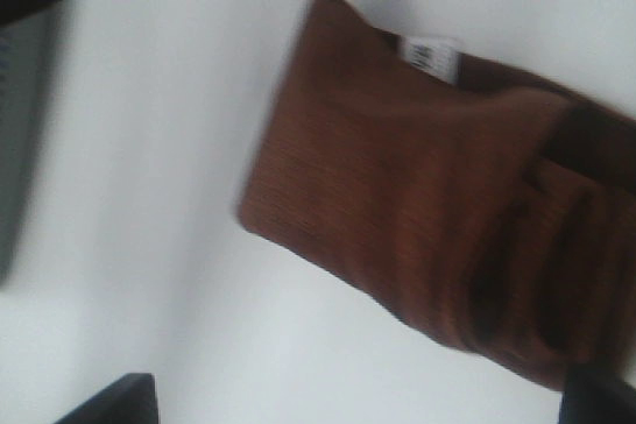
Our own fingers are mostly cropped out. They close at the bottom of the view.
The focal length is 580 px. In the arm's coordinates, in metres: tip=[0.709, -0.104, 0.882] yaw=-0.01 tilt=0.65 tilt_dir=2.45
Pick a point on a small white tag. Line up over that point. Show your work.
Small white tag: pixel (436, 55)
Going straight down, the gripper lands at: (522, 343)
Gap right in the image: about -0.034 m
Gap up in the image: about 0.126 m
Image right, in the arm's axes = (cos(yaw), sin(yaw)) = (cos(-0.01), sin(-0.01)) = (1.000, -0.010)
Image up, in the arm's axes = (-sin(yaw), cos(yaw)) = (0.010, 1.000)
Move = gap right * image right + gap up * image up = -0.034 * (1.000, -0.010) + 0.126 * (0.010, 1.000) = (-0.033, 0.126) m
Goal = tip + move = (0.709, -0.104) + (-0.033, 0.126) = (0.676, 0.022) m
Length of the move = sqrt((-0.033)^2 + 0.126^2) = 0.130 m
Already lined up (within 0.02 m)? 0.130 >= 0.02, so no
